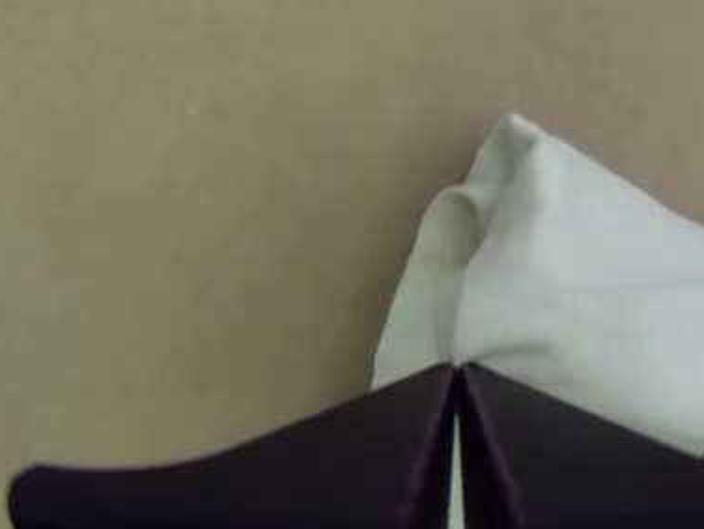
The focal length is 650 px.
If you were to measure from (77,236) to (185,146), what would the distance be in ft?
0.141

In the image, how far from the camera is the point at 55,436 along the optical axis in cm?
18.3

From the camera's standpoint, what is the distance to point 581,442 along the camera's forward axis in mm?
64

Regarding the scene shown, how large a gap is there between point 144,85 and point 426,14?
0.311ft

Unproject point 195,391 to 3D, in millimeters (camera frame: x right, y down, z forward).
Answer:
(-49, 39, 192)

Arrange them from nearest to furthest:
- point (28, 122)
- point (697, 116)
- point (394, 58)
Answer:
point (28, 122)
point (394, 58)
point (697, 116)

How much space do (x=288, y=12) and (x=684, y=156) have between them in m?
0.161

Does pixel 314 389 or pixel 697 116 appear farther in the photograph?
pixel 697 116

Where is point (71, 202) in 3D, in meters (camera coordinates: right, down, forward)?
(-0.085, -0.017, 0.181)

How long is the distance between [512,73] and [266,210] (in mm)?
96

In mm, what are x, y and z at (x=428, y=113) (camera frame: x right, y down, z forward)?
(24, -49, 204)

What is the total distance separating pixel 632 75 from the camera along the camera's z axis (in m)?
0.221

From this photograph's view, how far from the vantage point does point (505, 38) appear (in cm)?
20.9

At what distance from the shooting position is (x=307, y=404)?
7.89 inches

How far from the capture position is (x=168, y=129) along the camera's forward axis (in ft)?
0.613

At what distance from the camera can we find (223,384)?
0.637ft

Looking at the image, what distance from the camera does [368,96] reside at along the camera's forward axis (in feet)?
0.655

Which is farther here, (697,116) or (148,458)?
(697,116)

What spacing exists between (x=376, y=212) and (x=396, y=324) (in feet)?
0.117

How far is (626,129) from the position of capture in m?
0.222

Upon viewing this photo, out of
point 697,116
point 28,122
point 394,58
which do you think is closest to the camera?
point 28,122

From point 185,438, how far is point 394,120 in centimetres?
12.0
